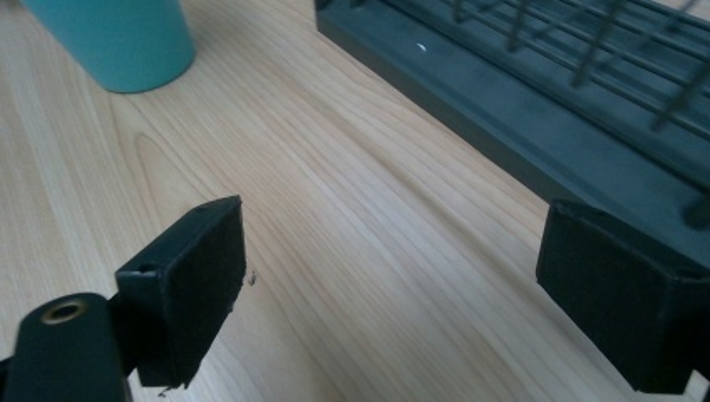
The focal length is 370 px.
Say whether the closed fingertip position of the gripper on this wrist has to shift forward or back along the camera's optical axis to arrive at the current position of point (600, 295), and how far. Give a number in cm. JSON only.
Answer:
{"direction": "back", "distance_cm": 3.9}

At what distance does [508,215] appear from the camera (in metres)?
0.148

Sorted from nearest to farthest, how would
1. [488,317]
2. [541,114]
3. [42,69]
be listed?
[488,317] < [541,114] < [42,69]

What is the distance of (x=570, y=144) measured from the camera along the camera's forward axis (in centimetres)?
14.5

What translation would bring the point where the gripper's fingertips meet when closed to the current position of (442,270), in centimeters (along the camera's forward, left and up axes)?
(2.4, -2.4, -2.0)

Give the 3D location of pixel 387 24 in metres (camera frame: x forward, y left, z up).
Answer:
(0.199, -0.018, 0.096)

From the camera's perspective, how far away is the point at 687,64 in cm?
16.5

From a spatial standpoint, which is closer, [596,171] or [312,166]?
[596,171]

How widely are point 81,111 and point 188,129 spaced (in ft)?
0.219

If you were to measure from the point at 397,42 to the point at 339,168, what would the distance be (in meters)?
0.079

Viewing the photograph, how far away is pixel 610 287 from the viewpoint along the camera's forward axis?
0.233ft

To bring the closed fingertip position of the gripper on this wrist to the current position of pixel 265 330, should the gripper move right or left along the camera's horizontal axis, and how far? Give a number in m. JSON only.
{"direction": "left", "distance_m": 0.040}

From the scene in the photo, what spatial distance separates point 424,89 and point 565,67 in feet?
0.204

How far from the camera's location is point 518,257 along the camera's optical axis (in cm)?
13.8

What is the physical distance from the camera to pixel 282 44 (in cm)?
22.4

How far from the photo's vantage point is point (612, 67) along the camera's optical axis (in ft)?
0.530

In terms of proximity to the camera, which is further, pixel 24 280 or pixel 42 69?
pixel 42 69

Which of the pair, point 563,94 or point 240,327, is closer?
point 240,327

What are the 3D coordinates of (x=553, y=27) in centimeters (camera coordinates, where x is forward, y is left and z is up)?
(17.8, -9.8, 8.5)

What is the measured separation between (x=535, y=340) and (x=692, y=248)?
60mm

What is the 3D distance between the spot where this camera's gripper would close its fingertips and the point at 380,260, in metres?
0.032

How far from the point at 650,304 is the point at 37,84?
0.293 meters

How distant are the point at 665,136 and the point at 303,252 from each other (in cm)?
14.4

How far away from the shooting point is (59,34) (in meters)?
0.173

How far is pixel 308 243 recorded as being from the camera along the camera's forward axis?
145mm

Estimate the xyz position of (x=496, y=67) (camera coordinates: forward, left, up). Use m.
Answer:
(0.169, -0.066, 0.062)

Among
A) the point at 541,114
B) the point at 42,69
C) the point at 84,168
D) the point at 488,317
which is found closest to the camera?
the point at 488,317
